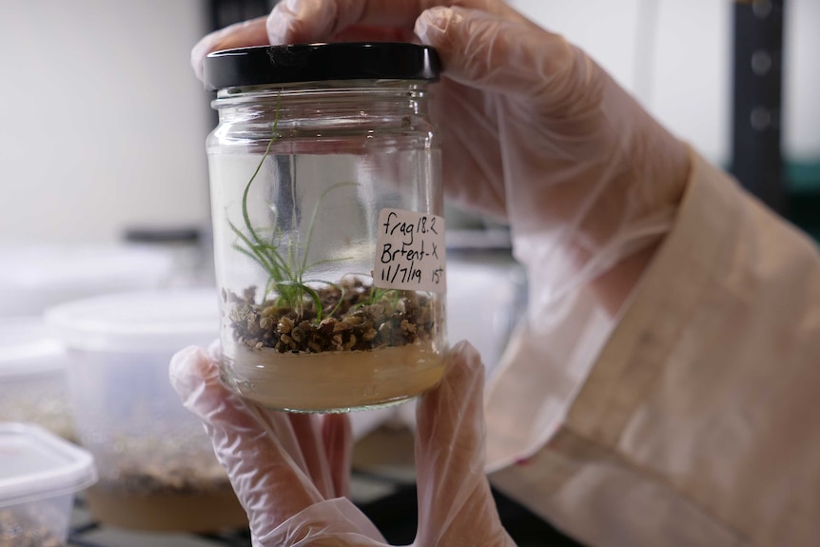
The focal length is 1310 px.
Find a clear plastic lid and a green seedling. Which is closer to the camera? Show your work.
Clear plastic lid: pixel (138, 321), depth: about 57.4 cm
Green seedling: pixel (278, 256), depth: about 42.8 cm
Comparison: 42.8 < 57.4
Answer: green seedling
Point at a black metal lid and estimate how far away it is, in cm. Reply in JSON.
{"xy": [320, 63], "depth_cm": 40.1}
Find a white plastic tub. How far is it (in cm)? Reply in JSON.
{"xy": [145, 409], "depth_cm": 56.0}
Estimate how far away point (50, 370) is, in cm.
59.5
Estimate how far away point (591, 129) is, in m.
0.55
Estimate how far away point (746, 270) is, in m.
0.63
